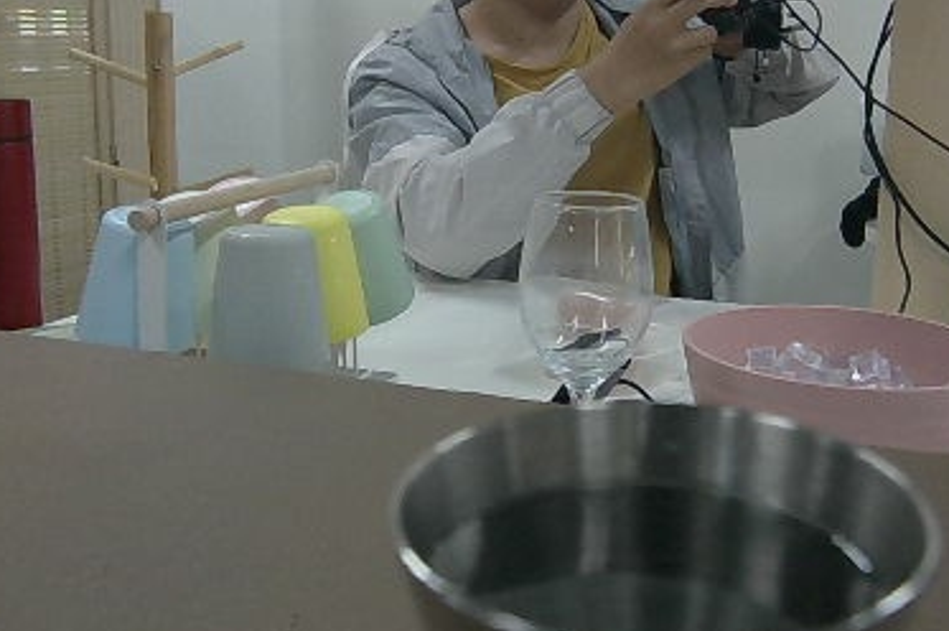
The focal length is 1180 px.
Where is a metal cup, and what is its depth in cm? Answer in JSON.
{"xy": [662, 591], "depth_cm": 24.0}
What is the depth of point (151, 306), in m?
0.720
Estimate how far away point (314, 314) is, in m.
0.728
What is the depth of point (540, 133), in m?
1.196
